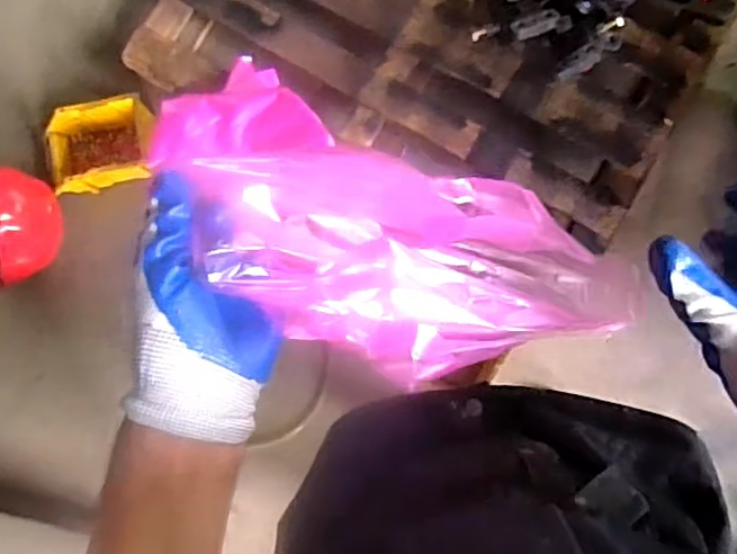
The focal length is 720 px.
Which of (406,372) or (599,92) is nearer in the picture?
(406,372)

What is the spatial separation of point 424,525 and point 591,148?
42.29 inches

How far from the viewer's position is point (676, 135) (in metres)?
1.36

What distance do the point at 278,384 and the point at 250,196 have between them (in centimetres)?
101.4

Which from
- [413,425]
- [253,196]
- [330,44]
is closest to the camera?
[253,196]

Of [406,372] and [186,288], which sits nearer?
[186,288]

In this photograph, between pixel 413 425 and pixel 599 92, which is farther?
pixel 599 92

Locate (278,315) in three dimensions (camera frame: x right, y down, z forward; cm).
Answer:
(-5.3, 2.3, 41.9)

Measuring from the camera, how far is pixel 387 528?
1.265 feet

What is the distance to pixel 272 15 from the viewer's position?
141.9cm

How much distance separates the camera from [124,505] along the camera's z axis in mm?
363

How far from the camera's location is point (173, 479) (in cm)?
36.9

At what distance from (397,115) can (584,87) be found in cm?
34.5

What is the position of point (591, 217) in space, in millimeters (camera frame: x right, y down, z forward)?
(395, -105, 1271)

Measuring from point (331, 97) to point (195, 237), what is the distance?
3.744 ft

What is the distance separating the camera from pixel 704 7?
1303 mm

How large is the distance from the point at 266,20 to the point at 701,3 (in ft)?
2.67

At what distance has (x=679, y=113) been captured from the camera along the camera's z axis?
1317 mm

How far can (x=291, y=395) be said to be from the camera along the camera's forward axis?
4.553ft

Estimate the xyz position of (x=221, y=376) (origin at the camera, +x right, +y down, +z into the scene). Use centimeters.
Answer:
(-7.9, 5.3, 38.3)

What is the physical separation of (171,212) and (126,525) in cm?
16.4

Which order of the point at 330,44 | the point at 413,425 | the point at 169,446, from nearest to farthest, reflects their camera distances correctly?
the point at 169,446 < the point at 413,425 < the point at 330,44

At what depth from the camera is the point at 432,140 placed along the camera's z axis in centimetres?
134.3
